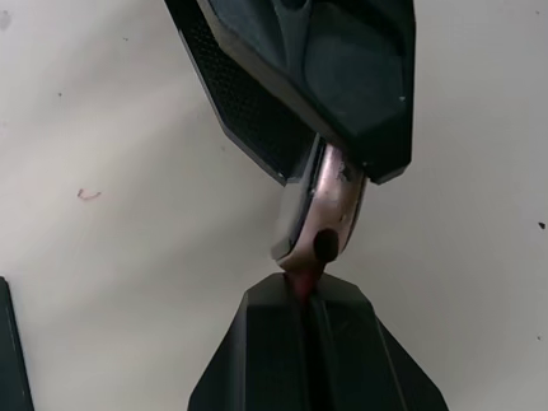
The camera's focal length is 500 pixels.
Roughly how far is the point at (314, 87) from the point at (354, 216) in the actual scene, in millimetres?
roughly 23 millimetres
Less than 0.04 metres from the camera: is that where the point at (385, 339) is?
no
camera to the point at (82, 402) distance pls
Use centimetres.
roughly 15.8 centimetres
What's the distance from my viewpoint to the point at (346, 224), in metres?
roughly 0.080 metres
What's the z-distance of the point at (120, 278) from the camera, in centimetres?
roughly 17.2 centimetres
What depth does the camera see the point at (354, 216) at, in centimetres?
roughly 8.1 centimetres
